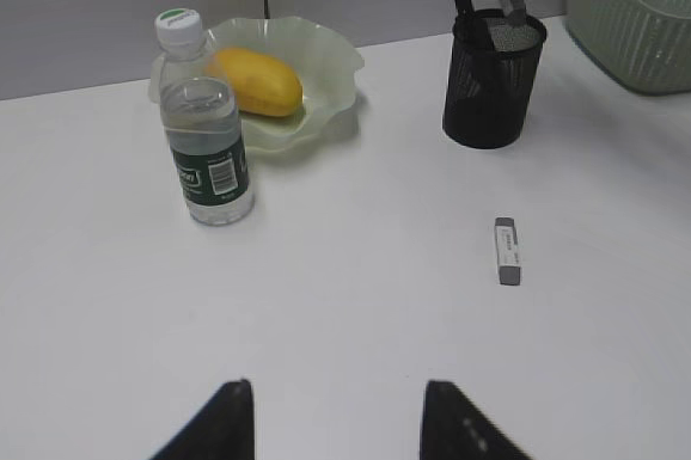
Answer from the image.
the bottle at <199, 106> forward offset from fingertips along the approach axis = 33.0 cm
lateral gap from the gripper to the bottle at <199, 106> = left 9.3 cm
hand-cam up/down offset from the gripper axis to the bottle at <199, 106> = up 2.8 cm
